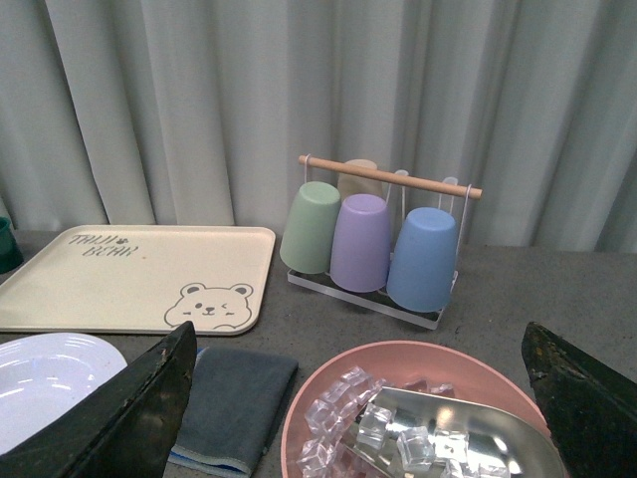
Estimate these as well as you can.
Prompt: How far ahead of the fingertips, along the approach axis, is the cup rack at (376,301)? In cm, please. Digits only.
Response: 35.4

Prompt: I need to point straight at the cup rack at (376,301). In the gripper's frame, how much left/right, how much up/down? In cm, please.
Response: right: 7.0, then down: 26.9

